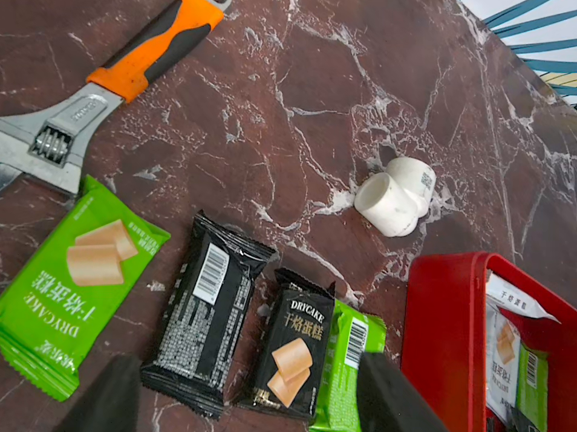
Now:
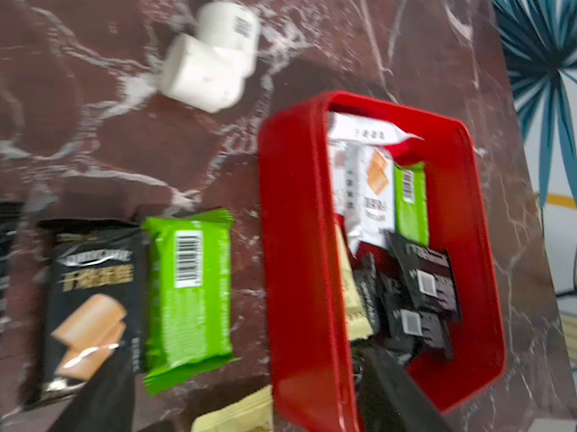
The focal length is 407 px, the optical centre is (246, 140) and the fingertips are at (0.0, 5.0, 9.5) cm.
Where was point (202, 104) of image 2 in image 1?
[385, 227]
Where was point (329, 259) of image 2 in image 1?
[474, 398]
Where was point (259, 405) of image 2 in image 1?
out of view
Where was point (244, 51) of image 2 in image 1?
[425, 199]
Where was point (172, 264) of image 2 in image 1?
[345, 342]
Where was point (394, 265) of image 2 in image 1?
out of view
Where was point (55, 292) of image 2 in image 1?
[278, 323]
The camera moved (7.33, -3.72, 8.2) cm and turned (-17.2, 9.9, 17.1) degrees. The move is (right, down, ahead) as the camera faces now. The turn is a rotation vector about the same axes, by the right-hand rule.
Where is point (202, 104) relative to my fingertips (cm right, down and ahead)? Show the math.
Same point in image 1: (385, 227)
Lens distortion: small
With the camera's turn undone = (385, 227) rotated by (17.2, -9.9, -17.1) degrees = (311, 72)
Parallax in x = 311 - 202 = 109 px
Pixels from centre = 311 - 246 = 65 px
Depth = (focal length * move right - pixels from centre * move ahead) / parallax = (407 * 7.33 - 65 * 8.2) / 109 = (2983.31 - 533) / 109 = 2450.31 / 109 = 22.5 cm
Right of the camera ~ -2.4 cm
Down from the camera ~ -1.8 cm
From the fingertips = (right, down, depth) - fingertips = (-2.4, -1.8, 22.5) - (0.0, 5.0, 9.5) = (-2.4, -6.8, 13.0) cm
Between the fingers? no
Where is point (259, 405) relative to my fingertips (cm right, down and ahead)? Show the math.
Same point in image 1: out of view, so can't triangulate
Estimated depth ~ 22.9 cm
Right of the camera ~ 0.7 cm
Down from the camera ~ 14.0 cm
From the fingertips = (right, down, depth) - fingertips = (0.7, 14.0, 22.9) - (0.0, 5.0, 9.5) = (0.7, 9.0, 13.4) cm
Between the fingers? no
